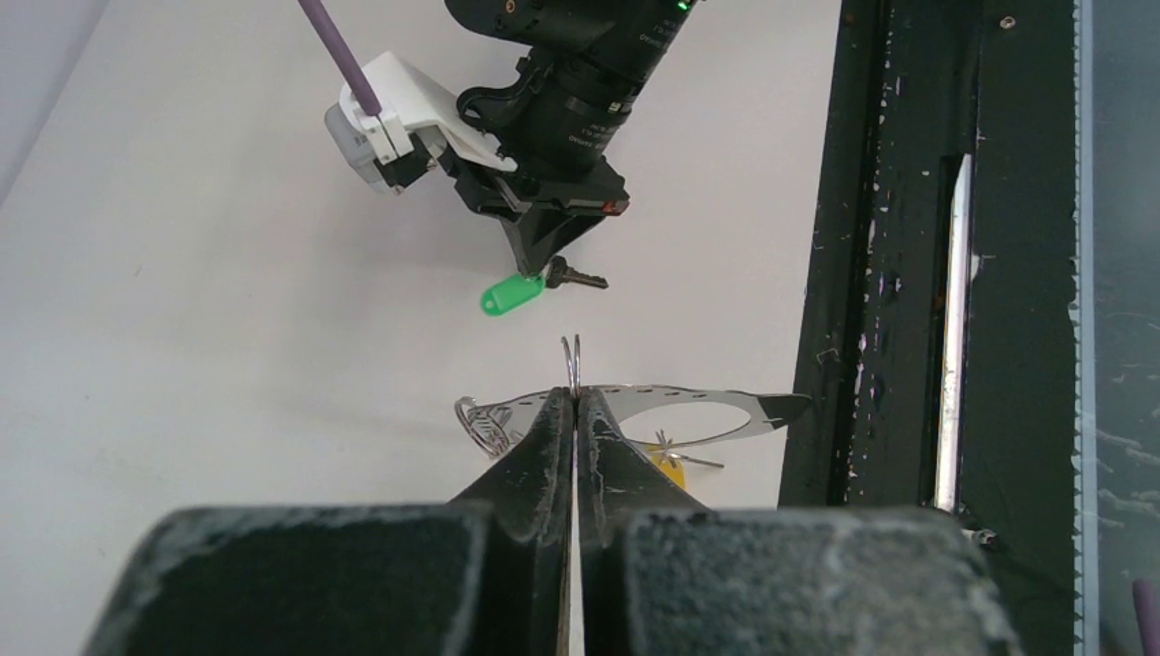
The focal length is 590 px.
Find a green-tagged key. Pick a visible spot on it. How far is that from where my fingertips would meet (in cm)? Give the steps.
Where the fingertips would meet: pixel (577, 400), depth: about 14.9 cm
Green-tagged key: pixel (517, 290), depth: about 41.9 cm
Forward = object depth - fingertip depth = 41.9 - 14.9 = 27.0 cm
Right of the fingertips: about -4.5 cm
Down from the fingertips: about -4.6 cm
Total distance = sqrt(forward^2 + right^2 + down^2) = sqrt(27.0^2 + (-4.5)^2 + (-4.6)^2) = 27.8 cm
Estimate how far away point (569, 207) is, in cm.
32.7
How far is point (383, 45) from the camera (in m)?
0.516
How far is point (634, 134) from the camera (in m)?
0.445
